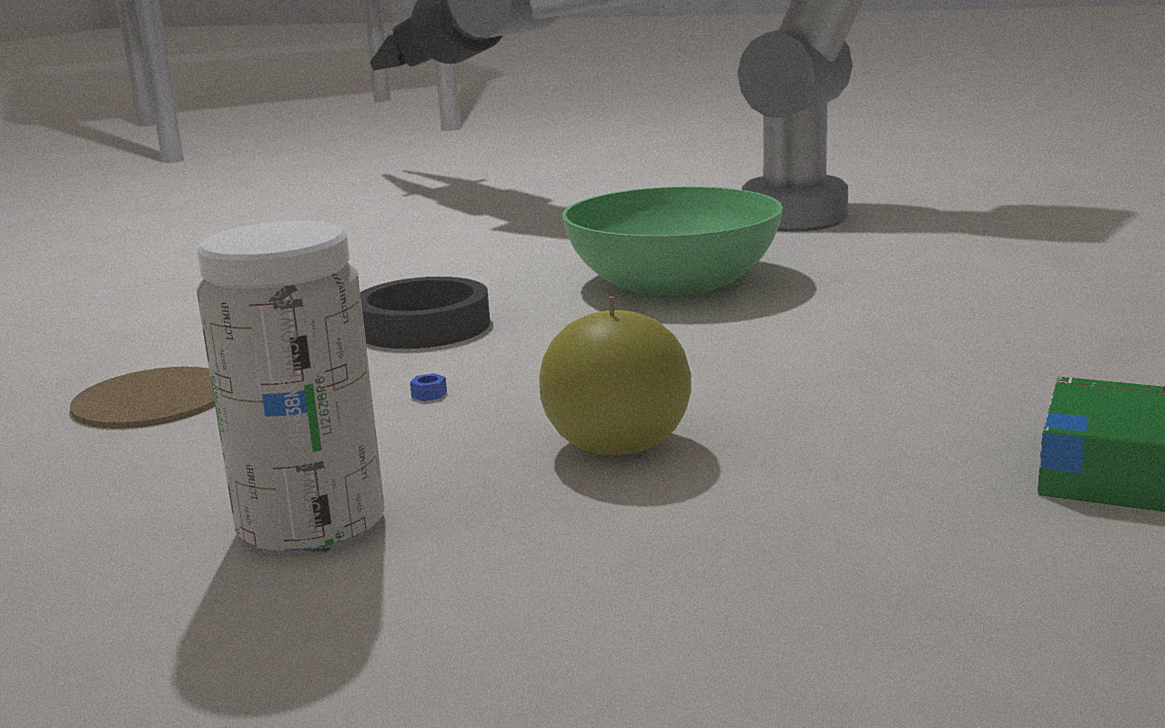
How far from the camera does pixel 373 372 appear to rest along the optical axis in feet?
2.643

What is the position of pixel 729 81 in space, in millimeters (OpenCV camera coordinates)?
(249, -478, 2099)

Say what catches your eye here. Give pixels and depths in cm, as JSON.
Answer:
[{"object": "nut", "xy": [428, 387], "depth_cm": 75.0}]

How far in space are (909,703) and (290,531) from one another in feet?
0.918

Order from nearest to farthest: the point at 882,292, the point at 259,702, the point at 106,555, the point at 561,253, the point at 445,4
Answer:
the point at 259,702 < the point at 106,555 < the point at 882,292 < the point at 561,253 < the point at 445,4

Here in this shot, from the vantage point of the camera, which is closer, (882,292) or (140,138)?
(882,292)

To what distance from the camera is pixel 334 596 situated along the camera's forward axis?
1.760 ft

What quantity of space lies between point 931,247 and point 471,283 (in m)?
0.390

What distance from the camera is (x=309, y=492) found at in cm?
55.7

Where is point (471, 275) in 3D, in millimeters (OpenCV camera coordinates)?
(-91, -73, 1018)

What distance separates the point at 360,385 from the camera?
565 mm

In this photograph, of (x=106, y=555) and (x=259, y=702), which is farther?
(x=106, y=555)

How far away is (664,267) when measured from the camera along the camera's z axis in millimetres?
883

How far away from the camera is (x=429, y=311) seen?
84.5cm

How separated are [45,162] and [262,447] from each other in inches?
50.81

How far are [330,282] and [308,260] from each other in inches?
0.61

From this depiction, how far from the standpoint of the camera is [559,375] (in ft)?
2.075

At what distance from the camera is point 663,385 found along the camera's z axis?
2.059 feet
